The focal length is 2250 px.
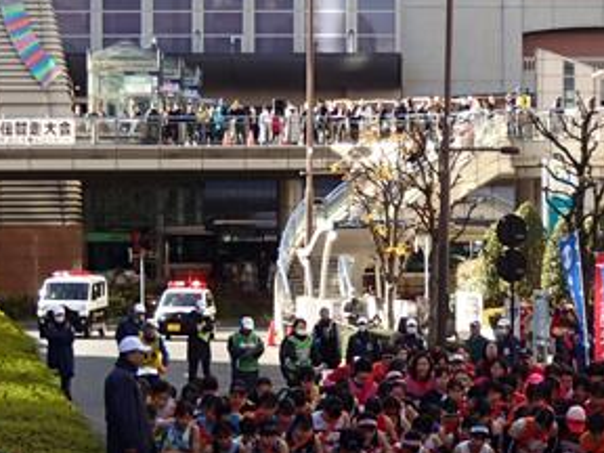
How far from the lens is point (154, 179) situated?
263 ft

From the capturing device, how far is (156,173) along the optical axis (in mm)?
73804

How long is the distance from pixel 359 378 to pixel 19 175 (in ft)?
162

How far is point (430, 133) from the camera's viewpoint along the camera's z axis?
57.8m

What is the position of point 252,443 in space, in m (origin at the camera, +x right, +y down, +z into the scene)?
(-0.45, 1.96, 20.30)

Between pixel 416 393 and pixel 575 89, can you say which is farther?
pixel 575 89

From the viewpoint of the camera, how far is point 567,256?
32.7 m

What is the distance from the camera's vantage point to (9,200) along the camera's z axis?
76637 mm

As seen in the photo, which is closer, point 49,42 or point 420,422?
point 420,422

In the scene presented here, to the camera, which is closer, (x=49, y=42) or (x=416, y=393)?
(x=416, y=393)

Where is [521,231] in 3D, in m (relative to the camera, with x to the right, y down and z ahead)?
(3.22, 0.08, 32.99)

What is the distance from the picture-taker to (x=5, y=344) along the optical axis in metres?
38.2

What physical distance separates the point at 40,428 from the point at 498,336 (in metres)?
14.6

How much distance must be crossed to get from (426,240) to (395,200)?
221 cm

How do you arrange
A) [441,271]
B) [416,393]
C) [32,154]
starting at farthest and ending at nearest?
[32,154] > [441,271] > [416,393]

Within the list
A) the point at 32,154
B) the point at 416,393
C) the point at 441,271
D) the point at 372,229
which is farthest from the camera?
the point at 32,154

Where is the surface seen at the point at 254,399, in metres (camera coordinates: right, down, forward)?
(-0.45, 1.64, 21.38)

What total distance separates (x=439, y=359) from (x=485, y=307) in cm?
2580

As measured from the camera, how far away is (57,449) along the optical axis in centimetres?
2099

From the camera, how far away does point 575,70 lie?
62.7 metres

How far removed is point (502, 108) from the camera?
6322 cm

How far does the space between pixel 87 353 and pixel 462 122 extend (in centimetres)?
1219

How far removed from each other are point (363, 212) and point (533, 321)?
75.2ft
